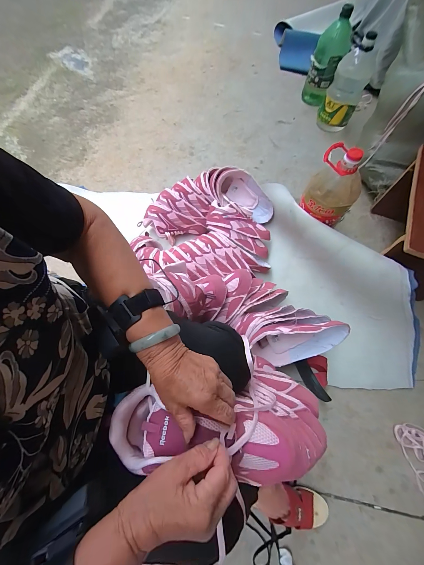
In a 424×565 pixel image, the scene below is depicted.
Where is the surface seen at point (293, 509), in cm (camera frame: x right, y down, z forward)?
(20.8, 58.2, 55.7)

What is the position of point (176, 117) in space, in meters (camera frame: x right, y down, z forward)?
(-0.194, -0.881, 1.264)

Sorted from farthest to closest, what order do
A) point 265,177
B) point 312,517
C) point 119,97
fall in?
point 119,97 > point 265,177 > point 312,517

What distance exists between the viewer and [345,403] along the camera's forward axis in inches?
28.10

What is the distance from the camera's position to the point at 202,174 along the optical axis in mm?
916

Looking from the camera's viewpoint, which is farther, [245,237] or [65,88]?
[65,88]

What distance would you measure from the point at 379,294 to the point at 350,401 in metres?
0.348

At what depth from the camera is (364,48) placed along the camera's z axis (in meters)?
1.019

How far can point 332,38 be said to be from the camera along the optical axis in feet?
3.773

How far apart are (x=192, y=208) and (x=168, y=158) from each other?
0.465 m

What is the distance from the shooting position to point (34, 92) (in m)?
1.322

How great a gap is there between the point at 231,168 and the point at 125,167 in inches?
22.59

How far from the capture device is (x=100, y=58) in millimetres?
1448

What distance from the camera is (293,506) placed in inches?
22.05

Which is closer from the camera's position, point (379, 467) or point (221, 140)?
point (379, 467)

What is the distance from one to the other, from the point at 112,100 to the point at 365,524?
6.852 feet

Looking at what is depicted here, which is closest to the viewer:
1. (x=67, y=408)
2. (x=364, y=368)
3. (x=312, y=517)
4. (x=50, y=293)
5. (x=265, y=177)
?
(x=50, y=293)

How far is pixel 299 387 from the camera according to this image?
452mm

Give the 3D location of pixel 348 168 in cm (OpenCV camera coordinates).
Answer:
(39.0, -32.5, 68.9)

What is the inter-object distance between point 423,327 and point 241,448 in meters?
0.876

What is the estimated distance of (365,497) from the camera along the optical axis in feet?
2.022

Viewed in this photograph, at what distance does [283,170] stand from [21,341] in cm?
123.7

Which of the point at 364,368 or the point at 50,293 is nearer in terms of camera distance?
the point at 50,293
